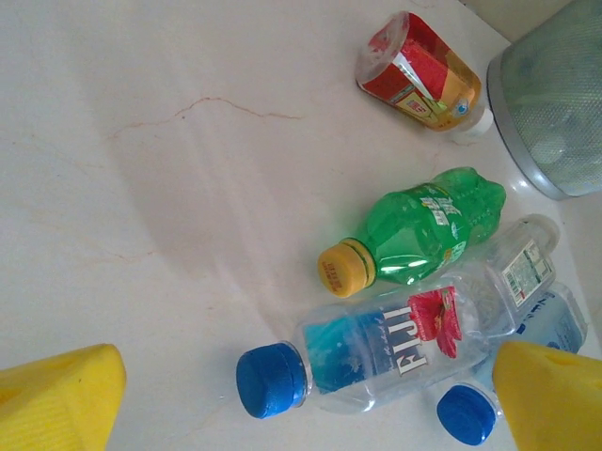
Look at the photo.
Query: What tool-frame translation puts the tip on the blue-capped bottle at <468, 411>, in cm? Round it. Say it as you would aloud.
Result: right ten centimetres / down thirteen centimetres / forward nine centimetres
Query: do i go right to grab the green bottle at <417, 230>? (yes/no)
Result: yes
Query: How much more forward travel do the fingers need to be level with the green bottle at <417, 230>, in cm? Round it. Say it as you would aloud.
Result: thirteen centimetres
